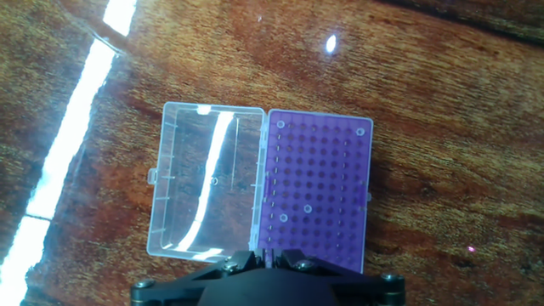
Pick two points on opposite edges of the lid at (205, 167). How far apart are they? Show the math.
True span ≈ 13.4 cm
Edges: (199, 260), (210, 105)
Span in pixels = √((210 − 199)² + (260 − 105)²) = 155 px
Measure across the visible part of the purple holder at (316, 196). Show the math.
True span ≈ 8.1 cm
Edges: (264, 185), (368, 195)
Span in pixels = √((368 − 264)² + (195 − 185)²) = 104 px
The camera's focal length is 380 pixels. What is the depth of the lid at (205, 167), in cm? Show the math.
Distance = focal length × true span ÷ span in pixels = 380 × 13.4 ÷ 155 = 32.9 cm
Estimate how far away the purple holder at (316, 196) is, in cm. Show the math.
Distance = focal length × true span ÷ span in pixels = 380 × 8.1 ÷ 104 = 29.6 cm
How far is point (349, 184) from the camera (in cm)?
29.6
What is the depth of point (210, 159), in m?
0.338
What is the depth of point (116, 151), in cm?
33.8
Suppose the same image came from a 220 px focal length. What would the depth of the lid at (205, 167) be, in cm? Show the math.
Distance = focal length × true span ÷ span in pixels = 220 × 13.4 ÷ 155 = 19.0 cm
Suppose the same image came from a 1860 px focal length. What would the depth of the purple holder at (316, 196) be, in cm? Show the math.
Distance = focal length × true span ÷ span in pixels = 1860 × 8.1 ÷ 104 = 144.9 cm
